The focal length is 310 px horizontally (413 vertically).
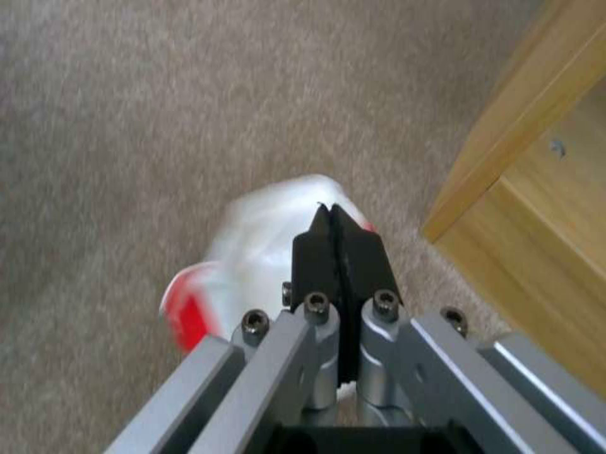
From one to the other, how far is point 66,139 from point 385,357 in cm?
30.0

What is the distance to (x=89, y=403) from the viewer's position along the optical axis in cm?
20.3

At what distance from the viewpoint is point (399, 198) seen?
0.32m

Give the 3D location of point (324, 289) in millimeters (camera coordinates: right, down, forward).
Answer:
(7, 16, 103)

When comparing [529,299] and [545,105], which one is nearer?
[545,105]

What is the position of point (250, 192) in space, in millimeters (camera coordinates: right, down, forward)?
(-47, -23, 282)

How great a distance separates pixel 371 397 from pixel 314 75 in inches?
12.08

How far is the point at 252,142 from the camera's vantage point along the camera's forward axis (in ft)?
0.99

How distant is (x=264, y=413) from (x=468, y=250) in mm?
270

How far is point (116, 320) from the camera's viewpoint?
0.22 metres

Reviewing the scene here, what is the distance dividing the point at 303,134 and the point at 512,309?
0.770 feet

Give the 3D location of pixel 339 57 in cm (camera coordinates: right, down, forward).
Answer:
(4.5, -15.4, 37.1)

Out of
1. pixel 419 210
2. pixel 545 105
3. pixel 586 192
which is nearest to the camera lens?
pixel 545 105

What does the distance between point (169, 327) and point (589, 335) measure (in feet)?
1.08

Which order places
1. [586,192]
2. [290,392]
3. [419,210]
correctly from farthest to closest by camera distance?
[419,210] > [586,192] > [290,392]

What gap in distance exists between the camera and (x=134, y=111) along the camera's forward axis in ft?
0.94

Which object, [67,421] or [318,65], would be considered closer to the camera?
[67,421]

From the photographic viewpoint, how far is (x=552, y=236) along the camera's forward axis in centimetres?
22.4

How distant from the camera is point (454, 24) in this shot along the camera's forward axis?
44.7 cm

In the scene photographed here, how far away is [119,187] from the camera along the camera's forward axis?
10.18 inches

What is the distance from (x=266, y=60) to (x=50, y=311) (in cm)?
26.5

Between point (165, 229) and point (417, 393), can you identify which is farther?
point (165, 229)

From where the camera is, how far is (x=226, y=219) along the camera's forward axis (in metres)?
0.27
